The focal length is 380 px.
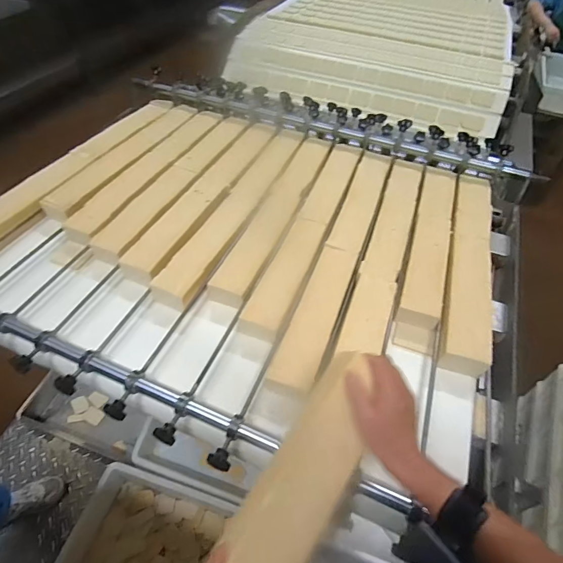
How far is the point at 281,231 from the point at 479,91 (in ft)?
3.60

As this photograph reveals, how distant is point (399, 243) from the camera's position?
838mm

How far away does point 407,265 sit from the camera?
803mm

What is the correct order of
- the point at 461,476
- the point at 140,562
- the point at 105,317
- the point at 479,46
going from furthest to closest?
1. the point at 479,46
2. the point at 140,562
3. the point at 105,317
4. the point at 461,476

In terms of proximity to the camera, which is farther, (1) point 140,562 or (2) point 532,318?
(2) point 532,318

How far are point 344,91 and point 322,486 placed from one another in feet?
4.80

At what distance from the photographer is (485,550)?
369 millimetres

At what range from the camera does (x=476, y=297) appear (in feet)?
2.38

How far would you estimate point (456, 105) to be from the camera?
4.657 feet

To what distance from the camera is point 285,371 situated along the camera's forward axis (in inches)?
24.77

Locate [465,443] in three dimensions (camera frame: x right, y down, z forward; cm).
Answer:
(29.7, 26.2, 61.1)

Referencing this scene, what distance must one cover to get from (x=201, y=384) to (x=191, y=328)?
0.13 metres

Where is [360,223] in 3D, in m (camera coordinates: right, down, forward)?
(0.182, -0.135, 0.879)

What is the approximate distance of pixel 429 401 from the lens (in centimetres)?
61.9

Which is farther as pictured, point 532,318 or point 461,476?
point 532,318

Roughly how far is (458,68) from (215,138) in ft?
3.59

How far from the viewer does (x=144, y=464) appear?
1.33m

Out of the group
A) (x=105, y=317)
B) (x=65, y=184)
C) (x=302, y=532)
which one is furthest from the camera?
(x=65, y=184)

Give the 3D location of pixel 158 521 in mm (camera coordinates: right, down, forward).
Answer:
(-407, 793, 1253)

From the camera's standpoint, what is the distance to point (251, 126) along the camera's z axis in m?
1.13

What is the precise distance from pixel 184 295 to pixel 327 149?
62.6cm

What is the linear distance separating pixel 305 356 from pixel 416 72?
1368mm

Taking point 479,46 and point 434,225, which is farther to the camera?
point 479,46
